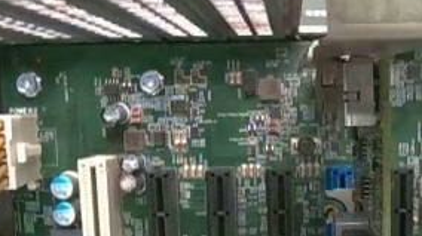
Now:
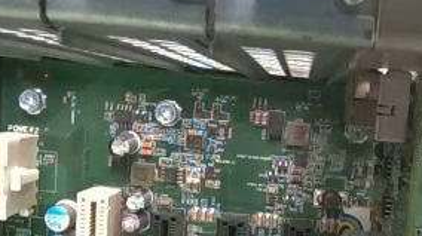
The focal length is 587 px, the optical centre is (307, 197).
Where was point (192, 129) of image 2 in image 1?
[175, 95]
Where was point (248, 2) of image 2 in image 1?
out of view
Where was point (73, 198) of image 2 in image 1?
[74, 167]
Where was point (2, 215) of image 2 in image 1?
[12, 185]
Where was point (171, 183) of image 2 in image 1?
[161, 146]
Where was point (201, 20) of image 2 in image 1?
out of view
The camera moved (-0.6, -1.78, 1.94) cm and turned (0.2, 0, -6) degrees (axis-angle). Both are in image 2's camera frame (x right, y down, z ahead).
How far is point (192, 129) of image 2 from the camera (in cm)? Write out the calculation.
Match in image 1: (175, 95)
Lens distortion: small
Without the rotation = (175, 95) rotated by (-0.2, 0, 6) degrees = (186, 84)
Shift in y = 84 - 129 = -45 px
Pixels from centre = 84 - 197 = -113 px
Depth = (focal length × move down - pixels from centre × move ahead) / shift = (587 × (-1.78) - (-113) × 1.94) / (-45) = (-1044.86 - (-219.22)) / (-45) = -825.64 / (-45) = 18.3 cm
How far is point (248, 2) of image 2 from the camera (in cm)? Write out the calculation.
Match in image 1: out of view, so can't triangulate
Depth by eye ≈ 7.1 cm
